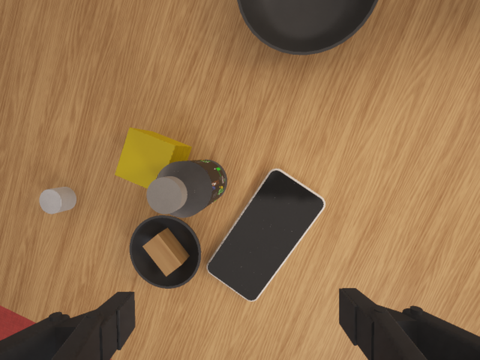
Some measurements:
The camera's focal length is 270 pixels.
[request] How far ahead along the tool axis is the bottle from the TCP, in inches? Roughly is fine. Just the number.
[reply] 4
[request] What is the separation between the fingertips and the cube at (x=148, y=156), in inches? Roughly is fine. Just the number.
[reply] 8
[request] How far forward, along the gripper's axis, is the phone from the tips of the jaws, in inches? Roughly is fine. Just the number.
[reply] 8
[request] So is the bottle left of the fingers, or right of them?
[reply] left
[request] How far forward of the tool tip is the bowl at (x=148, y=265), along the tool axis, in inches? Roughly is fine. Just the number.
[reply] 8
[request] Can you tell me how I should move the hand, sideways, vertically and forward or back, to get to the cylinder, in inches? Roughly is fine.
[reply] left by 9, up by 1, forward by 8
